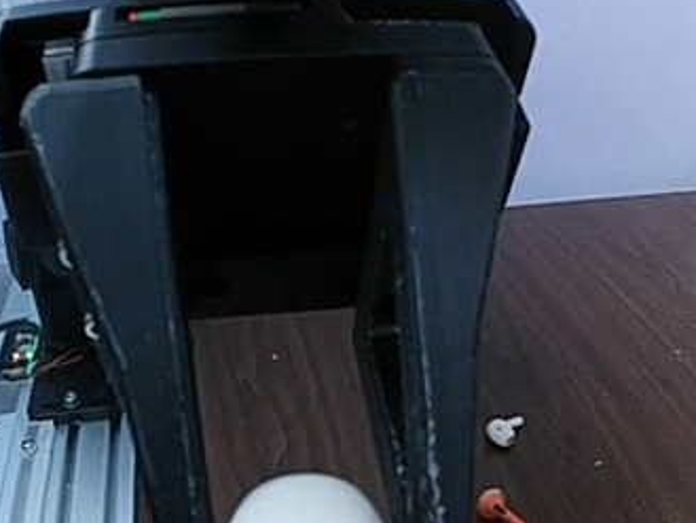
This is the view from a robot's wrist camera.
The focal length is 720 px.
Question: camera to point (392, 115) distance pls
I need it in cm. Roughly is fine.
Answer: 10

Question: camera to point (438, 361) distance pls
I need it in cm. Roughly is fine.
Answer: 9

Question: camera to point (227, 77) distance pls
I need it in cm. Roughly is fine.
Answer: 11

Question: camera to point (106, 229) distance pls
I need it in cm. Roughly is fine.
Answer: 9

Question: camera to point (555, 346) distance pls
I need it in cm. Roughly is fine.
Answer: 54

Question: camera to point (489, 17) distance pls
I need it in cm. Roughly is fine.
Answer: 13

